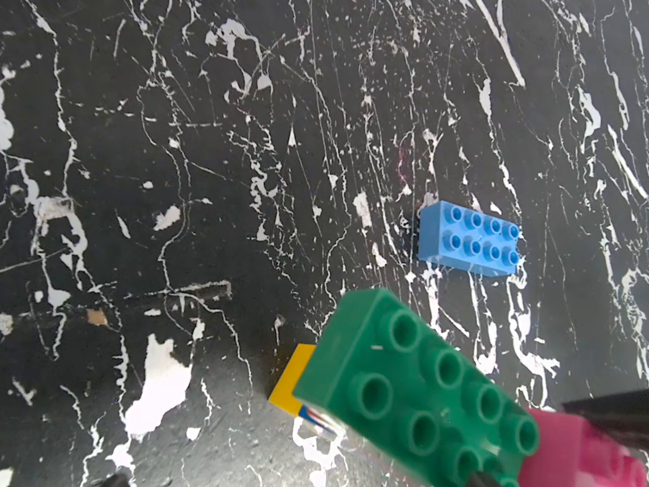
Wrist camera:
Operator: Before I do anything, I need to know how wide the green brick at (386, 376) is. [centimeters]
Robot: 2.9 cm.
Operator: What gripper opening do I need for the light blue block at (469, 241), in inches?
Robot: 1.4 in.
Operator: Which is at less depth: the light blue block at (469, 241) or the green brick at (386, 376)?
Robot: The green brick.
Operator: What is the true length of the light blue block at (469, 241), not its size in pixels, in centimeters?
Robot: 6.5 cm.
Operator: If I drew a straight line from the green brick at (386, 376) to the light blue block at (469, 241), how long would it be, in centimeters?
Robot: 17.1 cm.
